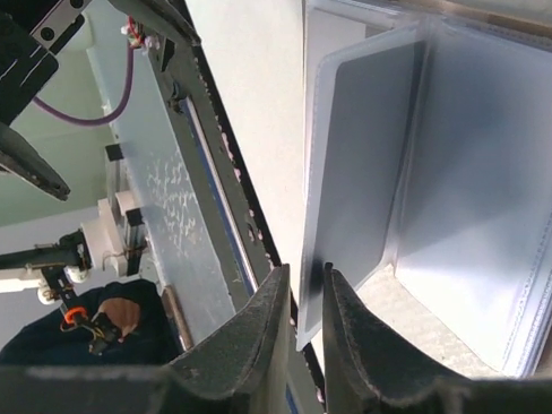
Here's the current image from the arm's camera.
Say which is nearer to the lens: the point at (77, 276) or the point at (517, 284).
point at (517, 284)
Say which is nearer to the lens: the point at (352, 10) or the point at (527, 223).
point at (527, 223)
I'm wondering how far the point at (517, 284) is from the point at (527, 223). [centimetres] Leave out the unit.
1.9
From where this photo was taken, how far away is the point at (503, 320)? [centimetres] Leave out the unit.
13.8
The point at (548, 325) — depth? [centimetres] Leave out the unit.
12.7
Say how far the point at (77, 276) is from the point at (503, 320). [centimetres] Leave out the unit.
109.1
